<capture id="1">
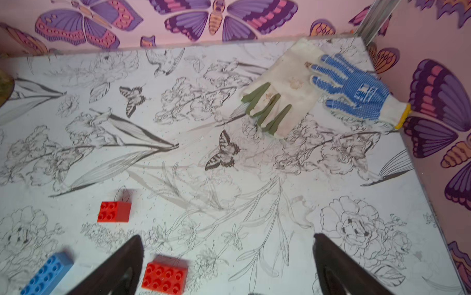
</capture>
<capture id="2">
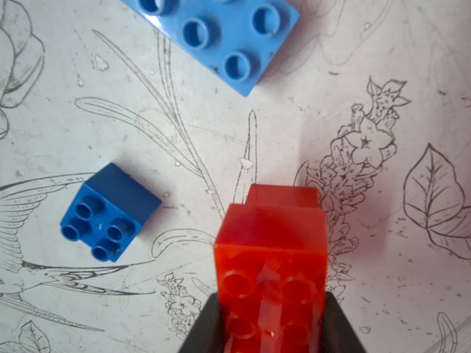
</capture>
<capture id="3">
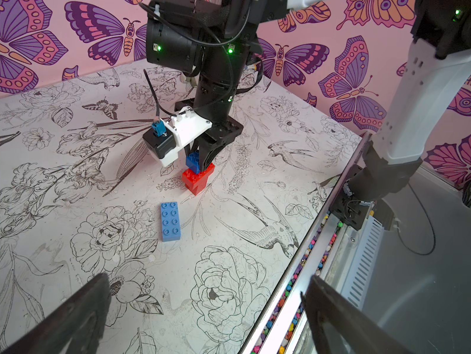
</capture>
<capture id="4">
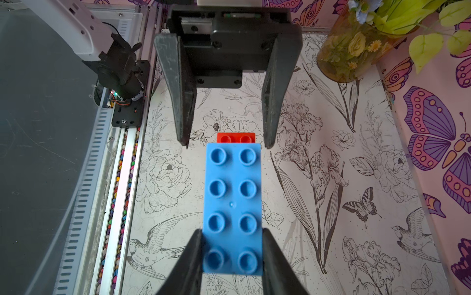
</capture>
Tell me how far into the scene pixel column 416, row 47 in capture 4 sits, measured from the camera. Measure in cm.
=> about 30.5cm
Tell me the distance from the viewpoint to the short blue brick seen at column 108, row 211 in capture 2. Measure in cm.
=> about 13.7cm
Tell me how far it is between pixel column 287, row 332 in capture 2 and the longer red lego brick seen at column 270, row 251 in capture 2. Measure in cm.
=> about 2.5cm
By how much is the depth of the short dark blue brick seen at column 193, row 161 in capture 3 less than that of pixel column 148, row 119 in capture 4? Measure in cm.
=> 8.6cm
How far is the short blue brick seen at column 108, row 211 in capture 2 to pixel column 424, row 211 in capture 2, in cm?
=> about 14.7cm
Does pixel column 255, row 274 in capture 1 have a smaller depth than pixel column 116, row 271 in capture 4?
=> yes
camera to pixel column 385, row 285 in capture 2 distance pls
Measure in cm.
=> about 14.5cm
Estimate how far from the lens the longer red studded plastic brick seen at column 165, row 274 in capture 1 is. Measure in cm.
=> about 27.3cm
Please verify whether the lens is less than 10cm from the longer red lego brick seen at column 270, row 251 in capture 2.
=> yes
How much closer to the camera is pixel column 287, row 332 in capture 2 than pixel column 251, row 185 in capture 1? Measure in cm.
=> 25.8cm
